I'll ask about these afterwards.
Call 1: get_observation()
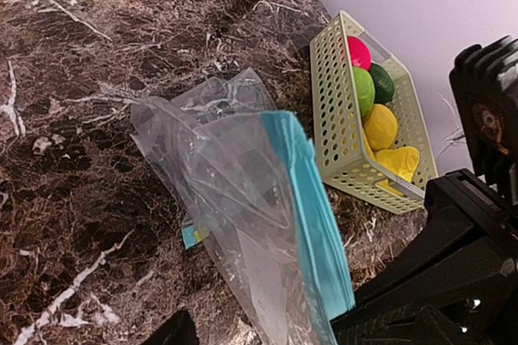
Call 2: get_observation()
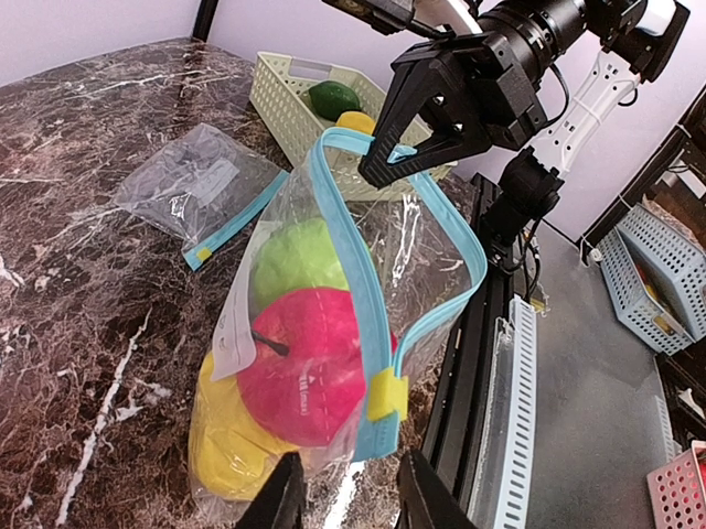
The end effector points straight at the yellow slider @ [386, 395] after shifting 9 mm right and 14 mm up.
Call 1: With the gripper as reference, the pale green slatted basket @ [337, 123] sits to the right.
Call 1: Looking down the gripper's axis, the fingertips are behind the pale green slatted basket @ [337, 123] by 330 mm.
